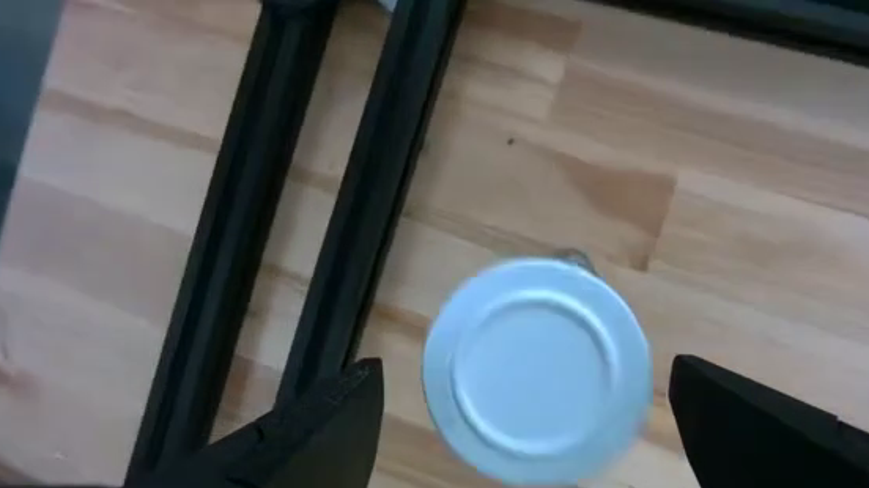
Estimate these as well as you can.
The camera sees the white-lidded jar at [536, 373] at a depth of 9.7 cm.
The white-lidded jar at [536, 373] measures 4.4 cm across.
